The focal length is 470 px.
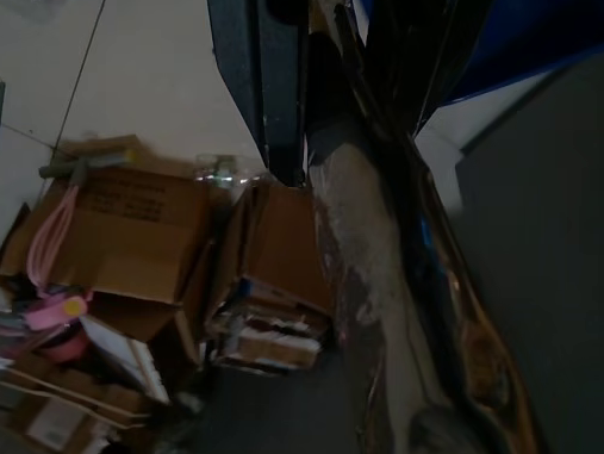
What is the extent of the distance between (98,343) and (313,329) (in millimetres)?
476

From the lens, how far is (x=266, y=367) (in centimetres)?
107.1

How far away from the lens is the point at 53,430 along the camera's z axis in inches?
39.13

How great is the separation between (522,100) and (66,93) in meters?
0.928

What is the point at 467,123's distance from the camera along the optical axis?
98.9 centimetres

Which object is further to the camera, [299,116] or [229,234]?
[229,234]

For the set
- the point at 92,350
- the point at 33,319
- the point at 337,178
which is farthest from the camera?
the point at 92,350

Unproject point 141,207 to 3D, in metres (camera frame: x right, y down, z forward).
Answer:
(-0.369, -0.043, 1.067)

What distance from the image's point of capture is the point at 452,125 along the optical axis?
39.21 inches

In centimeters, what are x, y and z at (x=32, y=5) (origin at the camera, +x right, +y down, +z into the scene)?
(-46.5, -38.3, 80.0)

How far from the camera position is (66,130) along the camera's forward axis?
105.8cm

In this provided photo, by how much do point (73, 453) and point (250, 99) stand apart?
1.164m

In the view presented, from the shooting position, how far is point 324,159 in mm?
71

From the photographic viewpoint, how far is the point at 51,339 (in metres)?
1.049

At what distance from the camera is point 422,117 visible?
0.265ft

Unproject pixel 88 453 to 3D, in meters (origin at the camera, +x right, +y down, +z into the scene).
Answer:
(-0.486, 0.515, 1.044)

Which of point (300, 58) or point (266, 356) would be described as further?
point (266, 356)

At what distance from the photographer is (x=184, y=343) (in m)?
1.067

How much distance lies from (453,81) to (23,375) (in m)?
1.130

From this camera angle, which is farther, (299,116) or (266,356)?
(266,356)

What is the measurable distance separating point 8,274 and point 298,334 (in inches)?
23.81

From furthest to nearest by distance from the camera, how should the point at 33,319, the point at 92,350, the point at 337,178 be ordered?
the point at 92,350
the point at 33,319
the point at 337,178

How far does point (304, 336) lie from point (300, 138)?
38.38 inches
